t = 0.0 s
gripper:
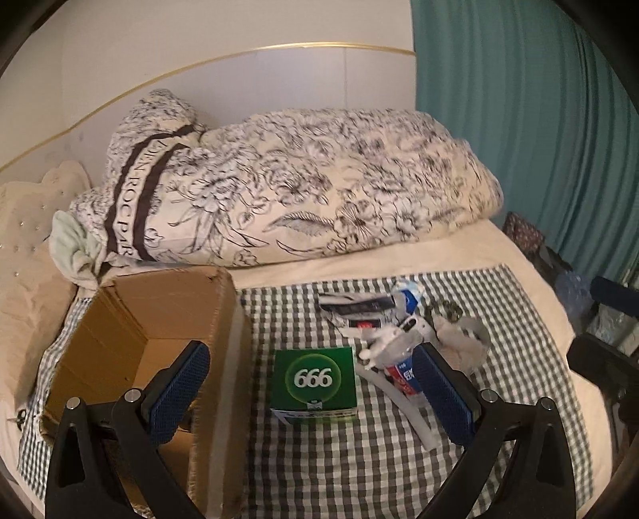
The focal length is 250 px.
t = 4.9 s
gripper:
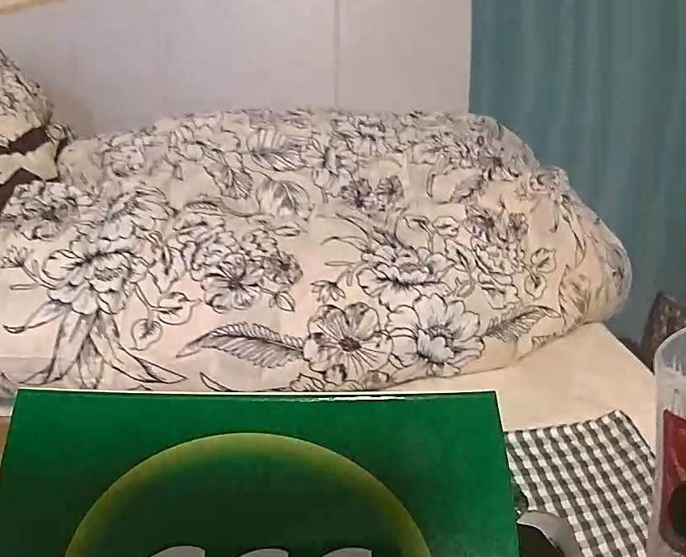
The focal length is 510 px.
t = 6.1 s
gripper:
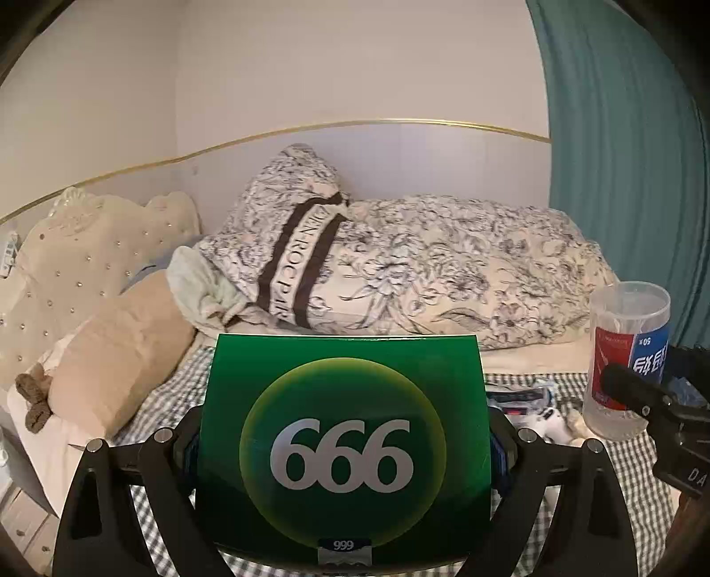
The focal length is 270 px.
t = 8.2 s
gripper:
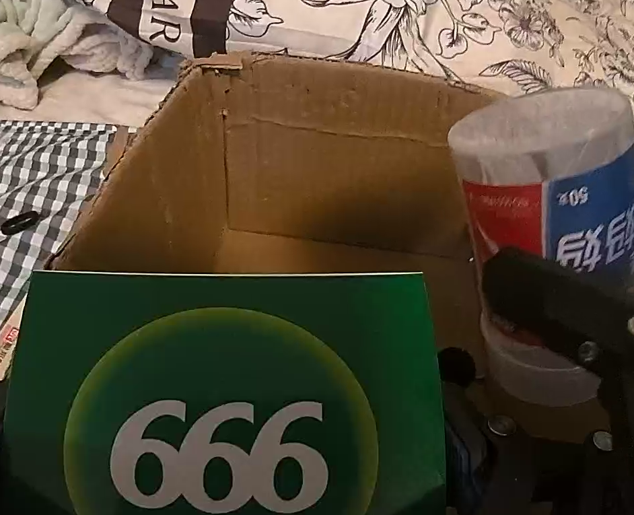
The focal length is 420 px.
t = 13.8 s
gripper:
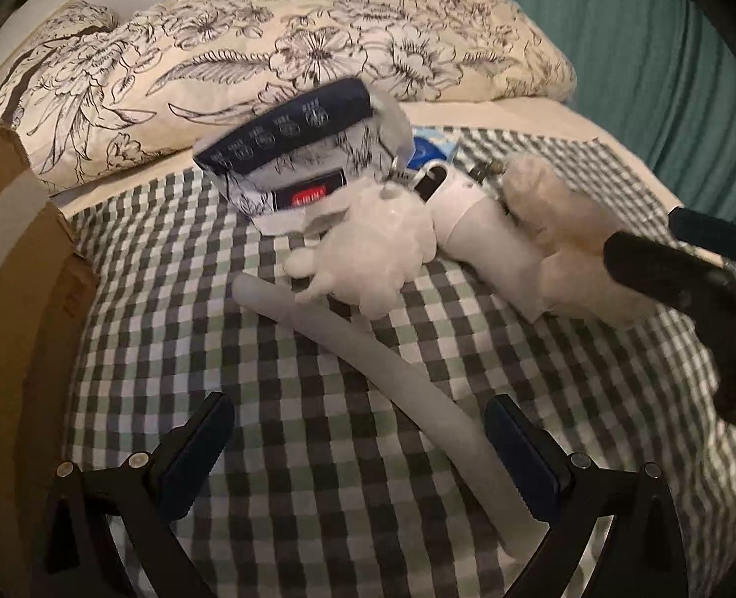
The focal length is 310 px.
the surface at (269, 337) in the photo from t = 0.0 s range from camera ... 0.38 m
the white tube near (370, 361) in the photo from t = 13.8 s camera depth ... 0.12 m
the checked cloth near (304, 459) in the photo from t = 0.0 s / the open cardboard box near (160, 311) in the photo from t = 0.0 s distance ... 0.29 m
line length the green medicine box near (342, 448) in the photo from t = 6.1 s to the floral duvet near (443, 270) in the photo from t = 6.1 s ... 0.56 m
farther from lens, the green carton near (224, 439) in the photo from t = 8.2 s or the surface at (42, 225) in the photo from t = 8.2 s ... the surface at (42, 225) in the photo from t = 8.2 s
